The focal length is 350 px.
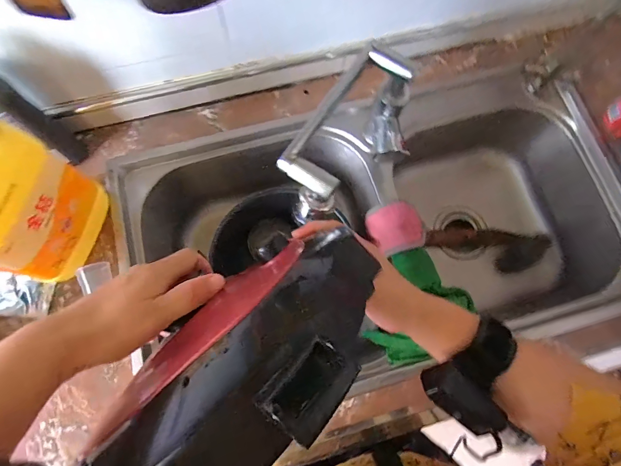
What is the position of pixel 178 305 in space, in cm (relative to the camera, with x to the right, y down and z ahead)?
(-9.5, 5.2, 24.9)

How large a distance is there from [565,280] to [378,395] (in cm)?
42.9

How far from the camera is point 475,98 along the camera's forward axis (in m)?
0.652

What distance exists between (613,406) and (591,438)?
30mm

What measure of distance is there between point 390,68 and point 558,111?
1.205 ft

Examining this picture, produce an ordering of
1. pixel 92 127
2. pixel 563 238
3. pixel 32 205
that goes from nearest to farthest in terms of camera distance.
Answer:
pixel 32 205, pixel 92 127, pixel 563 238

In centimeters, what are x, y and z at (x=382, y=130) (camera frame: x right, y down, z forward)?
(10.3, -14.7, 49.6)

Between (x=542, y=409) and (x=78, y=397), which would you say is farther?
(x=78, y=397)

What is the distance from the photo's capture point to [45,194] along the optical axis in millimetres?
398

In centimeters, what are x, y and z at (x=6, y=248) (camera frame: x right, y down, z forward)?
(-32.1, 1.7, 36.6)

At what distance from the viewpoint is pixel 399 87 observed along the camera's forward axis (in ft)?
1.488

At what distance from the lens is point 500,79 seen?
0.606 meters

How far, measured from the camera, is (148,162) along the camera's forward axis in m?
0.552

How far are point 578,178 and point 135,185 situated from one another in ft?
2.398

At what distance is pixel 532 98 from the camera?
595mm

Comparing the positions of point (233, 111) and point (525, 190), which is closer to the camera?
point (233, 111)

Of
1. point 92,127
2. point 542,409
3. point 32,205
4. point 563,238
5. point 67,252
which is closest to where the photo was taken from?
point 542,409

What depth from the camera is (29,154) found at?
1.186 feet

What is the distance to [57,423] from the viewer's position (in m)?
0.456

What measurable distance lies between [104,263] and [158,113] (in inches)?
10.22

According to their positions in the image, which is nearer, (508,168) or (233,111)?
(233,111)

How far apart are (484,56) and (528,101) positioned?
0.113 metres

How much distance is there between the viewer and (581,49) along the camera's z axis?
0.614 metres
